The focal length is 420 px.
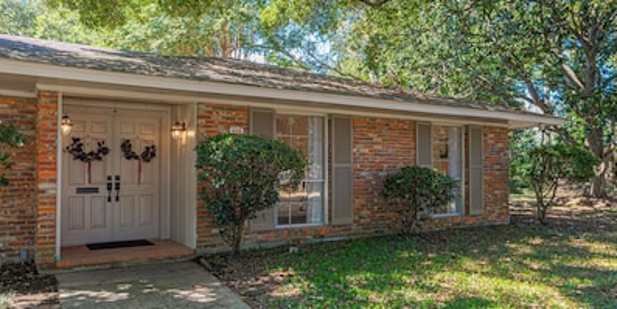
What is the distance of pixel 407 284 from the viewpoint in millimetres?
5159

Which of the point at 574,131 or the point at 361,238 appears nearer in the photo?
the point at 361,238

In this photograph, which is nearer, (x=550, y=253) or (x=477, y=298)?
(x=477, y=298)

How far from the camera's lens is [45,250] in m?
4.95

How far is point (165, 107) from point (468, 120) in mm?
6352

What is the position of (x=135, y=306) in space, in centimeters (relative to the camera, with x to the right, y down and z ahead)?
(-177, 155, 404)

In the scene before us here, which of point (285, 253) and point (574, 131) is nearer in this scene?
point (285, 253)

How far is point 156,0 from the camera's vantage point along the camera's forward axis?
9277mm

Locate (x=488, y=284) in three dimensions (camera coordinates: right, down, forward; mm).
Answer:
(2137, 1583, 5342)

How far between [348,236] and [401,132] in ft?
7.69

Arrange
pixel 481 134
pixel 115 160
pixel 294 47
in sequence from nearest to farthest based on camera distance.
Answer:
1. pixel 115 160
2. pixel 481 134
3. pixel 294 47

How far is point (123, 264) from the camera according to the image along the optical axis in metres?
5.40

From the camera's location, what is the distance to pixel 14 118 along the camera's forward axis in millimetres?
5281

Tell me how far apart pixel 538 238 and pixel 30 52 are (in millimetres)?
9250

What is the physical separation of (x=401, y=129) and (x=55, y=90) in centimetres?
615

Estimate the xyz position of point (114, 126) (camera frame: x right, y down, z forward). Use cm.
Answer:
(-316, -45, 641)

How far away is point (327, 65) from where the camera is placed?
843 inches

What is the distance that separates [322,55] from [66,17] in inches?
495

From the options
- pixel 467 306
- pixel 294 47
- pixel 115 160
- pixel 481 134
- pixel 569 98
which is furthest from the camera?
pixel 294 47

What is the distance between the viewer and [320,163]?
7.46 meters

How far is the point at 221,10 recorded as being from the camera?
1031 cm

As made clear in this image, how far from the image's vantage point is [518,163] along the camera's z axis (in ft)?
59.6

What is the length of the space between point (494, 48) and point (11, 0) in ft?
95.9
